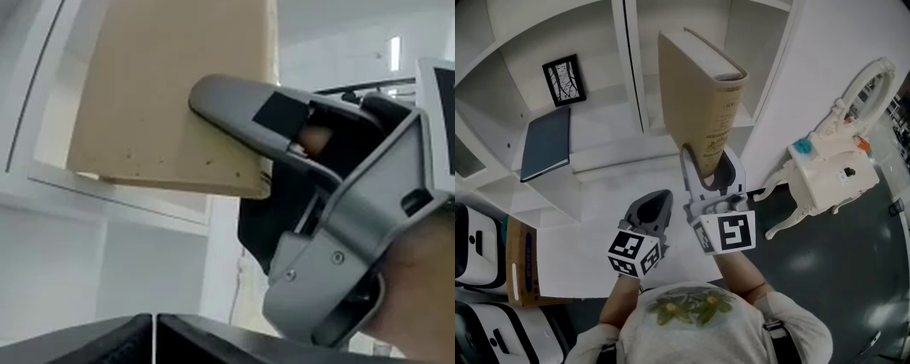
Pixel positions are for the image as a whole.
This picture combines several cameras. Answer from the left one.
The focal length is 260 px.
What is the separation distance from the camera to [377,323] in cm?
11.0

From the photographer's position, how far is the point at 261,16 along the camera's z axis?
0.568 feet

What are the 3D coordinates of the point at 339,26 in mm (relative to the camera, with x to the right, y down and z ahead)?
(2103, -2702, 4281)

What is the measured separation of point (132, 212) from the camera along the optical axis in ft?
0.786

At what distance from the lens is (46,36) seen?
0.529ft

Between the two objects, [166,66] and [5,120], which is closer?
[5,120]

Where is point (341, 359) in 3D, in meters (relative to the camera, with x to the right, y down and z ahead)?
(0.037, 0.052, 0.070)

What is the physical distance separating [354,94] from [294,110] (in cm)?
464.9

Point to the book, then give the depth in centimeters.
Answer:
(177, 67), 17.8 centimeters

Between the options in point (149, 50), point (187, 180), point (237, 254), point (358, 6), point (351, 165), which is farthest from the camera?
point (358, 6)

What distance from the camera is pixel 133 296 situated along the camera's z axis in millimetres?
409

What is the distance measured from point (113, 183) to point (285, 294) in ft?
0.560

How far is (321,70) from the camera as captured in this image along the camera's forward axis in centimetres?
447.4

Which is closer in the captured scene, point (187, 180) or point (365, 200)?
point (365, 200)

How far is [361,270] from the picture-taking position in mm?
105

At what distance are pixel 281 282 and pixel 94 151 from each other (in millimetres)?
165

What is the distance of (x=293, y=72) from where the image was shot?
4719 millimetres

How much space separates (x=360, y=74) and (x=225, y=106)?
16.332 feet
